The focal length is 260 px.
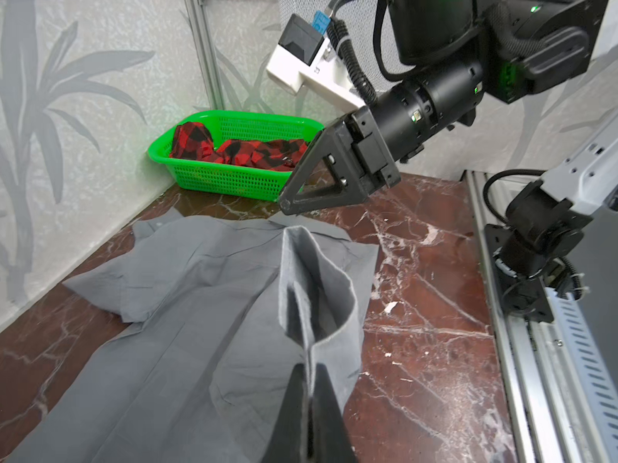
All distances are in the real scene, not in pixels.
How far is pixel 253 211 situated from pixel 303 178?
0.37m

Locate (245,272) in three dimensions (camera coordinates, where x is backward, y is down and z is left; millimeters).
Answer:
(-463, 67, 113)

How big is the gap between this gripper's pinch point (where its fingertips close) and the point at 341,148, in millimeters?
171

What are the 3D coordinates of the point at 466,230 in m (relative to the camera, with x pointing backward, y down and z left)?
(-0.532, -0.001, -0.326)

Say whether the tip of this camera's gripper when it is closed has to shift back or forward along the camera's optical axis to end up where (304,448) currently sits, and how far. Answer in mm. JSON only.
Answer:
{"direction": "back", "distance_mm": 33}

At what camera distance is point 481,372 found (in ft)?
1.13

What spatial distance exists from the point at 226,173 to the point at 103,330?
329 mm

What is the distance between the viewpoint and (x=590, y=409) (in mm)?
312

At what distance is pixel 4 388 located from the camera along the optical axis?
34.3 centimetres

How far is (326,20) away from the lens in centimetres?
21.7

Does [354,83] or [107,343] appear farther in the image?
[107,343]

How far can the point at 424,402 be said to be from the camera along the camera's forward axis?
323mm

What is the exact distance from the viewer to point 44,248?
46.2 centimetres

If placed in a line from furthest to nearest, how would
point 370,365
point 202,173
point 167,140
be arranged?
point 167,140 → point 202,173 → point 370,365

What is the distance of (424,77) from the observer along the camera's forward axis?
221mm

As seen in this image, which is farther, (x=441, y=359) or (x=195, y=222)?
(x=195, y=222)

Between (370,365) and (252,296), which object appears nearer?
(370,365)

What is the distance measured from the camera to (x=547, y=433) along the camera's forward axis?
295 millimetres

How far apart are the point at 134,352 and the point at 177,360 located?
0.06 metres

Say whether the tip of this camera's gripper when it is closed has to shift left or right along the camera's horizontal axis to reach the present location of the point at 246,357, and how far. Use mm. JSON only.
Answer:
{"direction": "left", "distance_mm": 87}

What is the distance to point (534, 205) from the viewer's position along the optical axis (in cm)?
37.0

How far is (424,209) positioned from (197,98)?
26.24 inches

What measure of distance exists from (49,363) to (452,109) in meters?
0.57

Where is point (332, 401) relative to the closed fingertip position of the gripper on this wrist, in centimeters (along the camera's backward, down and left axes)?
(2.1, -0.6, -0.6)

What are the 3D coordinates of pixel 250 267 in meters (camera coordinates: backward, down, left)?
(-0.467, 0.060, 0.104)

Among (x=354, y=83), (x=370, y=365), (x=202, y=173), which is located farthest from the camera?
(x=202, y=173)

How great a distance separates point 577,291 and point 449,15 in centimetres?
48.7
